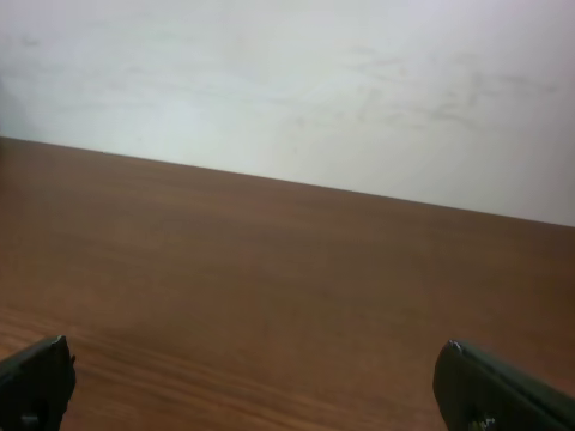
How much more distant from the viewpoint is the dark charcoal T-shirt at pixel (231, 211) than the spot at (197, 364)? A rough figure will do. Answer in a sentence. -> I'd need a view that shows the dark charcoal T-shirt, and this one doesn't.
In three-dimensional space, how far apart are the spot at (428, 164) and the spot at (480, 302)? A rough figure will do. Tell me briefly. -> Close to 0.24 metres.
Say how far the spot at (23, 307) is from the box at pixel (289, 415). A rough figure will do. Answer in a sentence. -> I don't see the box anywhere in the frame.
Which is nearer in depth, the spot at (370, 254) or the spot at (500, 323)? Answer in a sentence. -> The spot at (500, 323) is closer.
